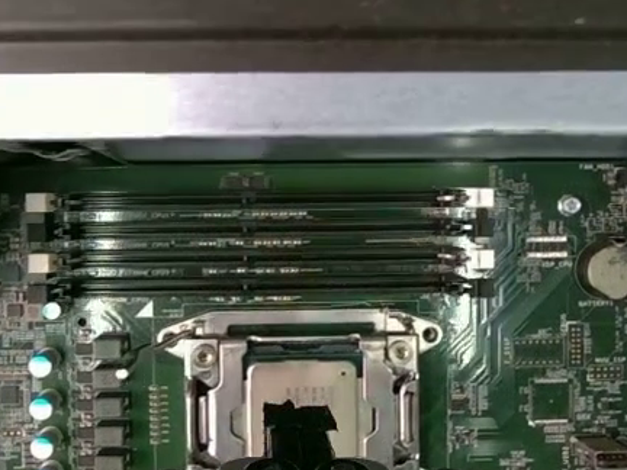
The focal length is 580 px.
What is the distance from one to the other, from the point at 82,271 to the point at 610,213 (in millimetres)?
194

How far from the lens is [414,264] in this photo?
0.211 metres

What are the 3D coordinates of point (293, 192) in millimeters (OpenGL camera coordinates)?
(-7, 15, -206)

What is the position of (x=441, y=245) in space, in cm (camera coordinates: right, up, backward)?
(4.5, -0.4, -21.0)

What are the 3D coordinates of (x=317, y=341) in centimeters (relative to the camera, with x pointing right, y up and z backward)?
(0.1, -3.8, -20.8)

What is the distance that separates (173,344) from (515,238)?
5.15 inches

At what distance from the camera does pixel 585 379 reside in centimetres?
22.4

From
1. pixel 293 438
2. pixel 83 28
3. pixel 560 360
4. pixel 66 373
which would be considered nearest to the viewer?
pixel 83 28

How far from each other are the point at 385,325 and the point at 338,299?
0.063 feet

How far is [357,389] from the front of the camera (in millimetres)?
206

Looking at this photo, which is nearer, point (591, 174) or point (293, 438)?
point (293, 438)

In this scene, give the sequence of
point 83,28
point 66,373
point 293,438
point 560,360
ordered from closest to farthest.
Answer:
point 83,28 → point 293,438 → point 66,373 → point 560,360

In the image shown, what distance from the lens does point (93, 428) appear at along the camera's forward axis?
0.665 feet

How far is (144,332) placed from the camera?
204 millimetres

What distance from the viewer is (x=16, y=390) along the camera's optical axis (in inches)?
7.87

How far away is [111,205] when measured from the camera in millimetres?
198

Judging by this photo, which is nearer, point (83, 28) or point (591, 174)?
point (83, 28)

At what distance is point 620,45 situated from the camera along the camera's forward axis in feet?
0.203

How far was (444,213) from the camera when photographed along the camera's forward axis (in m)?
0.210

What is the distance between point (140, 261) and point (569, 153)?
156 millimetres

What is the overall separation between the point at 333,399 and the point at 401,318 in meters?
0.038

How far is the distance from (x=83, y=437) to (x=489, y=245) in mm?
162

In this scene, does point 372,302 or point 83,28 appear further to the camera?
point 372,302
